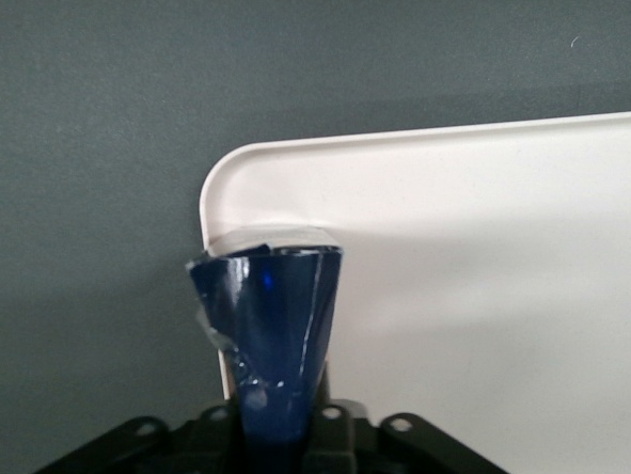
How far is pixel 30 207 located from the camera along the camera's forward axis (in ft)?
0.528

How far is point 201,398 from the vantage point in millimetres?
170

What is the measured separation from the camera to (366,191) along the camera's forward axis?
16.8 cm

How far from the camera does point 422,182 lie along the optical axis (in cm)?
17.0

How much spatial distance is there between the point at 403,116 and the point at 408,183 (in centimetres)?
2.7

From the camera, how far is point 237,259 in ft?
0.365

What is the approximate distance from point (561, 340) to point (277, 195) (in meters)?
0.138

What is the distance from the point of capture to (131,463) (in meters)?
0.099

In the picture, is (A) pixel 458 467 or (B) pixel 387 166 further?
(B) pixel 387 166

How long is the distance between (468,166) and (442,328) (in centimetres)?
6.9

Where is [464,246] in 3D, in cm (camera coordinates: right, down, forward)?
(6.2, 0.4, 17.3)

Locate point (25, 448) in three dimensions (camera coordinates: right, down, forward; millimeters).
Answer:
(-120, 88, 169)

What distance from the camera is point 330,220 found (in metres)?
0.168

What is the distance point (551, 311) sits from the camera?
7.05 inches

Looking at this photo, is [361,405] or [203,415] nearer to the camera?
[203,415]

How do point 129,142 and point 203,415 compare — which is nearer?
point 203,415

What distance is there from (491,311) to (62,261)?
0.178 metres

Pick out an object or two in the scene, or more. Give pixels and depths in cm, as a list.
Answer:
- blue box [273,306]: 11.2 cm
- pale tray [479,258]: 17.4 cm
